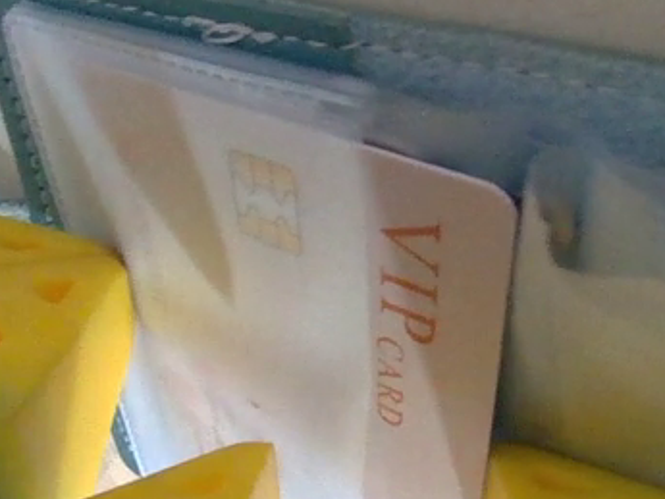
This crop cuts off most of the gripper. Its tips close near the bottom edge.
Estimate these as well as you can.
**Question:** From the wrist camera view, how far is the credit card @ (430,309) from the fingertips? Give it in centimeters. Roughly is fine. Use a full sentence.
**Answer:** Distance from the claw tips to the credit card @ (430,309) is estimated at 3 cm.

